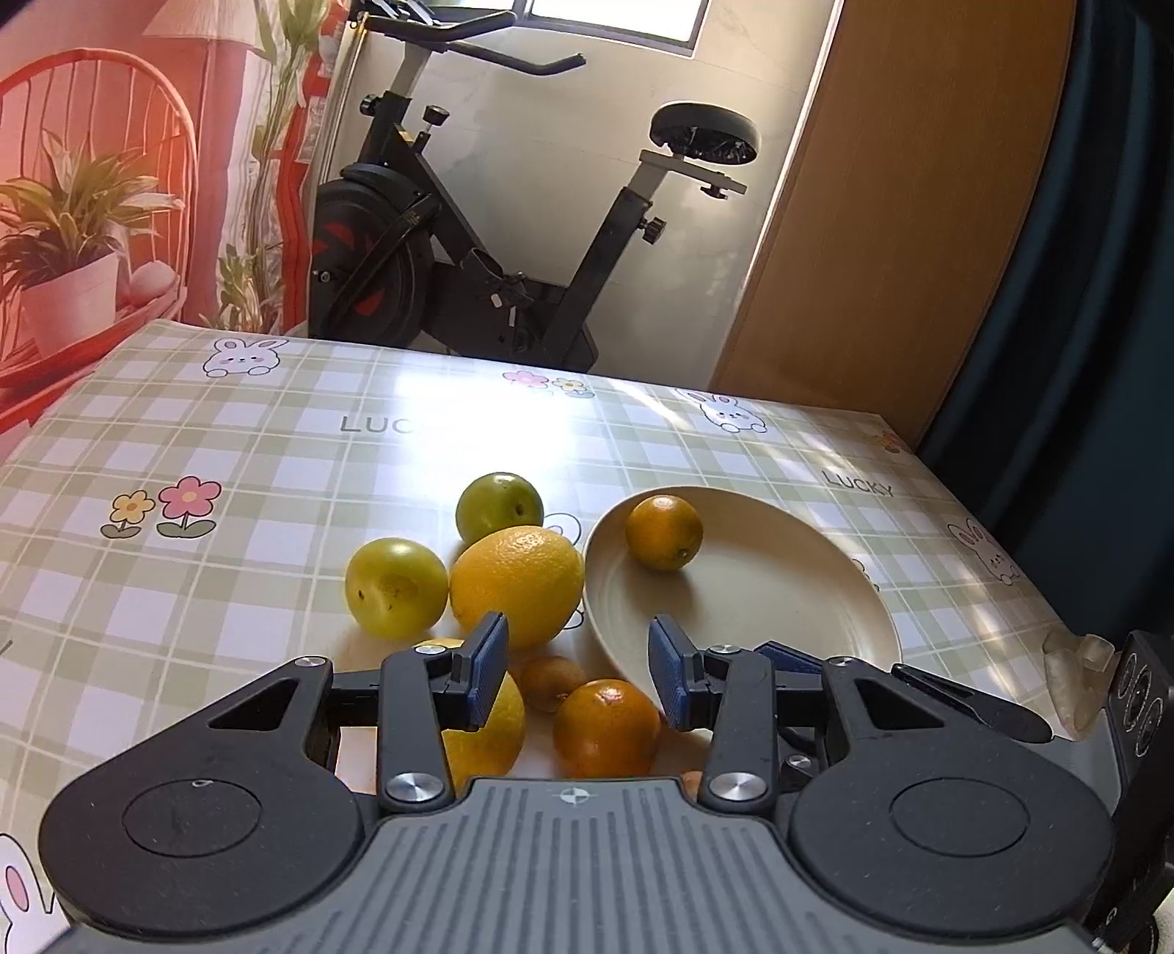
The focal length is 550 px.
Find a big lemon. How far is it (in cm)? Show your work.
Pixel: (523, 574)
Edges: (455, 562), (577, 606)
Apparent size = √((577 - 455)² + (606 - 562)²) = 130 px
True size ≈ 5.3 cm
Distance = focal length × true size / apparent size = 550 × 5.3 / 130 = 22.4 cm
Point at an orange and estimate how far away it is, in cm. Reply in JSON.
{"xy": [605, 726], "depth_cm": 18.2}
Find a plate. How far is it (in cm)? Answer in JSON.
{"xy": [764, 577], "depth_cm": 31.7}
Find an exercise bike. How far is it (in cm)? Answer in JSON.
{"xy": [381, 286], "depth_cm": 104.8}
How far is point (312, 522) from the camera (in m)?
0.266
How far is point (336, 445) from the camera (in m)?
0.321
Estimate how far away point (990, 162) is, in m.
0.418
